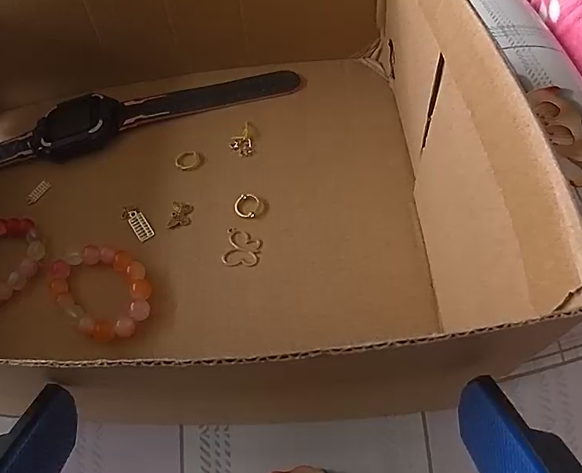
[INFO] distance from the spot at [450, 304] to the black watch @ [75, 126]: 22.4 centimetres
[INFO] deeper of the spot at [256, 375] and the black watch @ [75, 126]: the black watch @ [75, 126]
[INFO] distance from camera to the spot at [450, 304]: 18.4 centimetres
